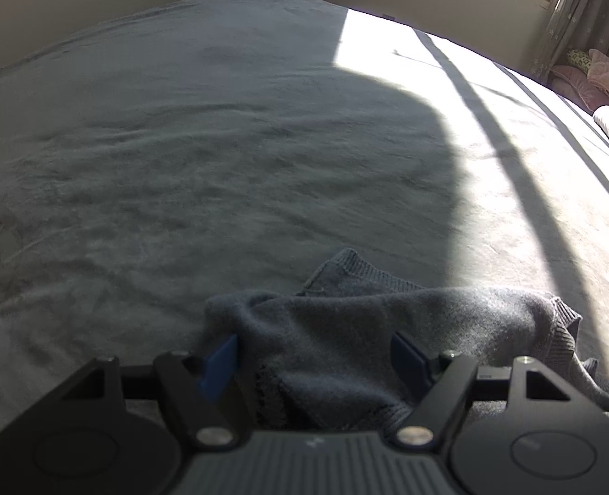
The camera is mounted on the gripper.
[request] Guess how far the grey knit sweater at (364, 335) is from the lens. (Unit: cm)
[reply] 18.2 cm.
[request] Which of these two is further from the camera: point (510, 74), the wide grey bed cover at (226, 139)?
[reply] Point (510, 74).
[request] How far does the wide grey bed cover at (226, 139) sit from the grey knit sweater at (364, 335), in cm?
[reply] 25.0 cm.
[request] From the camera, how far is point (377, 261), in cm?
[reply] 25.9 cm.
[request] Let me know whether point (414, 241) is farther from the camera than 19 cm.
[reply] Yes.
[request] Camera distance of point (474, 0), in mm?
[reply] 1617 mm.
